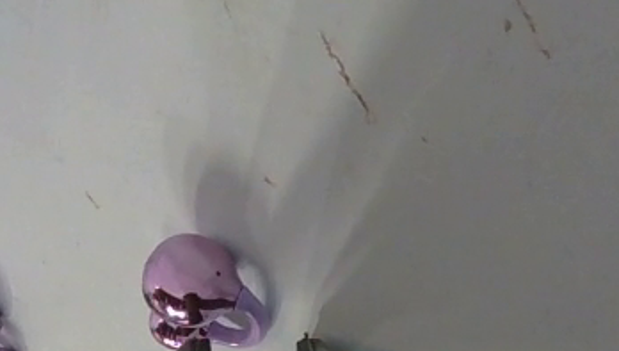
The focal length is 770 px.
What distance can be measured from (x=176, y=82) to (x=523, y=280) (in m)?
0.069

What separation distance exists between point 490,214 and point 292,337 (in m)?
0.054

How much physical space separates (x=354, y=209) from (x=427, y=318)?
22 millimetres

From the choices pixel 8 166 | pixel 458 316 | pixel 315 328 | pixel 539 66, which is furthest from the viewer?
pixel 8 166

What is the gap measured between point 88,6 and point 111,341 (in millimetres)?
89

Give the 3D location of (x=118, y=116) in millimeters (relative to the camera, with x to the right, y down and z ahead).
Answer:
(-39, -12, 154)

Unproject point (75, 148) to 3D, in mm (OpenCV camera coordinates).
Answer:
(-52, -6, 168)

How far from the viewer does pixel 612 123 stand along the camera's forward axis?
0.097m

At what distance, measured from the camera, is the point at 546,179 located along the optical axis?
0.345ft

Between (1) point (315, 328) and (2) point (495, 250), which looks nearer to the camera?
(2) point (495, 250)

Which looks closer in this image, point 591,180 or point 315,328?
point 591,180

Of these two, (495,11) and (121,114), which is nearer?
(495,11)

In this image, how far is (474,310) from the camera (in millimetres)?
121

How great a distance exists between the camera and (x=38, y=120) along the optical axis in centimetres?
17.2

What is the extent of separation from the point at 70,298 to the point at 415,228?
0.112 meters

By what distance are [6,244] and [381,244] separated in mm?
125

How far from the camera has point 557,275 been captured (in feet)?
0.359

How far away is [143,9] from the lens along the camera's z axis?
0.453 ft

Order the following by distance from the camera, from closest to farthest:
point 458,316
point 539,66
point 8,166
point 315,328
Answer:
1. point 539,66
2. point 458,316
3. point 315,328
4. point 8,166

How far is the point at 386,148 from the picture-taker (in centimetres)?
11.9

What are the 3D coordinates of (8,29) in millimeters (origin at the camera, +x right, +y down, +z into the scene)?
(-65, -31, 165)

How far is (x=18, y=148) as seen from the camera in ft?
0.596

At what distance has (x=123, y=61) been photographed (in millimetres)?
147
